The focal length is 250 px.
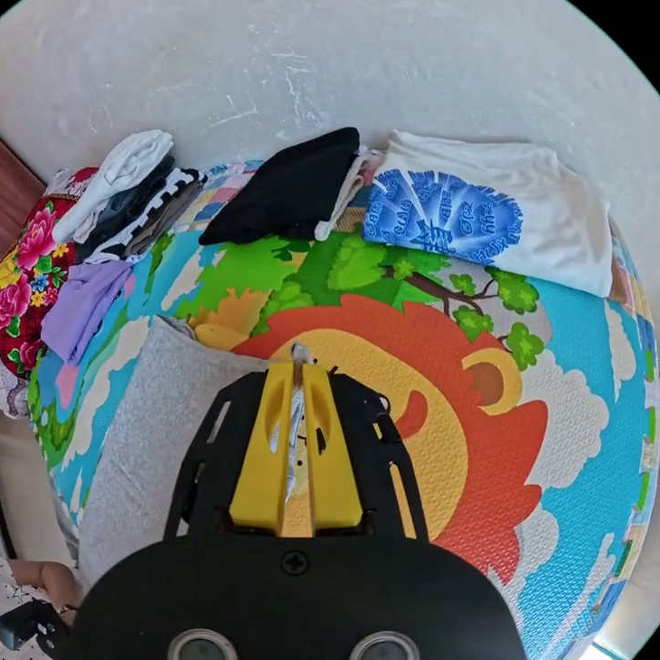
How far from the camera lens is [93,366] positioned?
475 mm

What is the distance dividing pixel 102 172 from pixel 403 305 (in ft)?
2.73

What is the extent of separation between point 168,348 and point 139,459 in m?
0.22

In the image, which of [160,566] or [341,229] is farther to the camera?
[341,229]

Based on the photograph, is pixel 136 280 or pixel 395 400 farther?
pixel 136 280

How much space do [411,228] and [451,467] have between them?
33.4 cm

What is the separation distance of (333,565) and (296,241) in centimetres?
50.9

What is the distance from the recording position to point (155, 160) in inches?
22.68

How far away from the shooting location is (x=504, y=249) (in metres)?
0.33

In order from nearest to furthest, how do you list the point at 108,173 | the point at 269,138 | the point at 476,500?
1. the point at 476,500
2. the point at 108,173
3. the point at 269,138

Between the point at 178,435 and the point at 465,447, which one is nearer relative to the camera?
the point at 465,447

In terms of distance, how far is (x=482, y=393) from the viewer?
0.918 ft

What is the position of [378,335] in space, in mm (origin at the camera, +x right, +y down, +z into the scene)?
(67, 7, 352)

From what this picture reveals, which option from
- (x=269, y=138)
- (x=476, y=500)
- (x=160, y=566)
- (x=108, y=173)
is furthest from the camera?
(x=269, y=138)

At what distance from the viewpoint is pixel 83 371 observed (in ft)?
1.57

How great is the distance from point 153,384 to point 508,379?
22.53 inches

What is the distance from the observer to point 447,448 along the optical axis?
25.6 centimetres

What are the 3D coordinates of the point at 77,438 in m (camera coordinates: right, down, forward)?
(-0.608, 0.242, 0.374)

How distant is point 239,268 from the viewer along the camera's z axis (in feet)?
1.61

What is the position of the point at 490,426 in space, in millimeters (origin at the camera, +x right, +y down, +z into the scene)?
(195, 105, 257)

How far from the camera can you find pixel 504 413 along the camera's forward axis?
0.26 meters

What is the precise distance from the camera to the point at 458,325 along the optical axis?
13.19 inches

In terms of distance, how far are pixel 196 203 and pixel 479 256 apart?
0.82 metres
